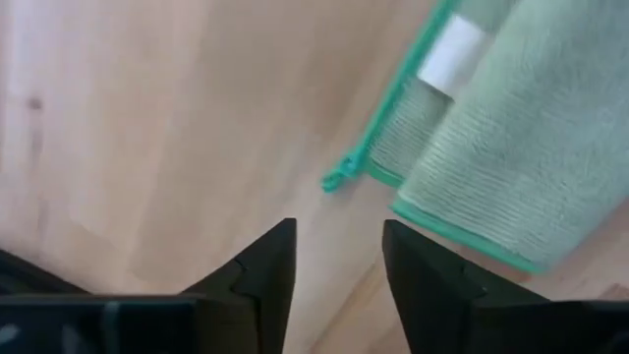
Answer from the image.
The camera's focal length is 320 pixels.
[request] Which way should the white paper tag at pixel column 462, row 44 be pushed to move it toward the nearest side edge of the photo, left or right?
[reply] right
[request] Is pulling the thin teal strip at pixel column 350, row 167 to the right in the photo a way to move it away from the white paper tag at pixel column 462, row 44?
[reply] no
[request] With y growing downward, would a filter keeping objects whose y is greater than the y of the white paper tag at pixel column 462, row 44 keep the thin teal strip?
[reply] yes
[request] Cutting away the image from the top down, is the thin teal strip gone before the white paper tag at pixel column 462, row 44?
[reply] no
